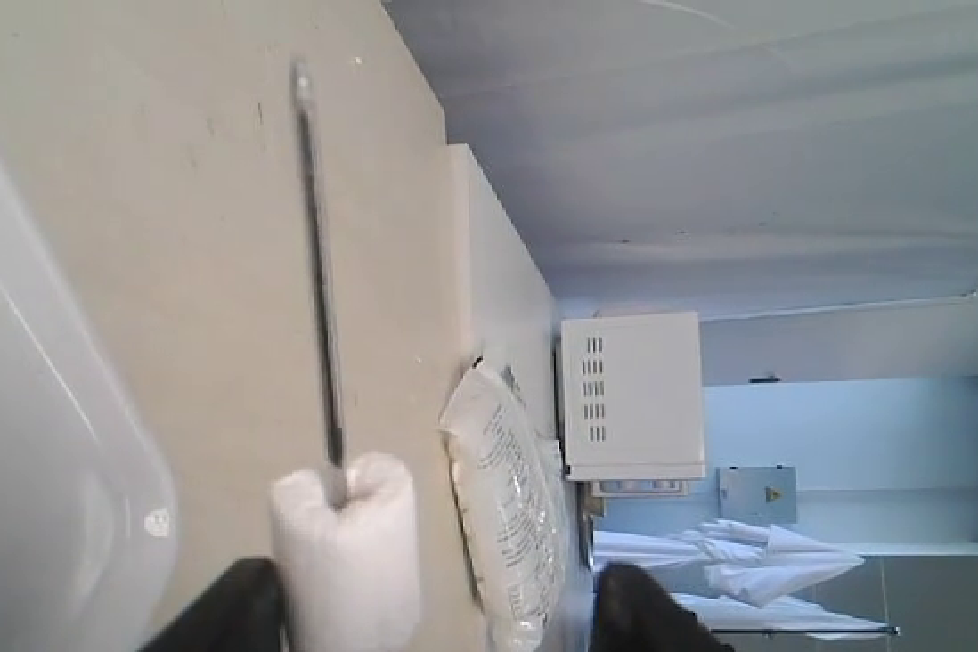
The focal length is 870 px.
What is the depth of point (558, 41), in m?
0.97
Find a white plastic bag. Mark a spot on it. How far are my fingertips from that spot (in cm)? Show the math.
Where the fingertips would meet: at (444, 620), depth ≈ 12.0 cm
White plastic bag: at (508, 506), depth ≈ 77.5 cm
Ahead = object depth - fingertip depth = 77.5 - 12.0 = 65.5 cm
Right of the fingertips ≈ 6.6 cm
Down from the fingertips ≈ 7.4 cm
Total distance = √(ahead² + right² + down²) = √(65.5² + 6.6² + 7.4²) = 66.2 cm
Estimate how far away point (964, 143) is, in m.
1.31
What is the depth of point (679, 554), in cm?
350.5
